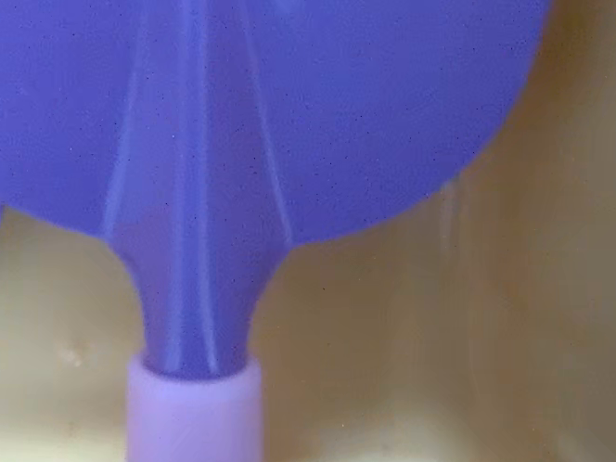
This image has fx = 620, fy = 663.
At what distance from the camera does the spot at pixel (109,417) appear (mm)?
119 mm.
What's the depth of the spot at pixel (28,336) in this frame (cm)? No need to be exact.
12 cm.
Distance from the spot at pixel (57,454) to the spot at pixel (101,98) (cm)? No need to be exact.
8 cm.
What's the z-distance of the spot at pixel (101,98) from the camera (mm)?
75 mm.
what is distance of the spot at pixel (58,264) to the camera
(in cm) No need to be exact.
11 cm.
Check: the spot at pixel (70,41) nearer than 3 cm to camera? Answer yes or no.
No.
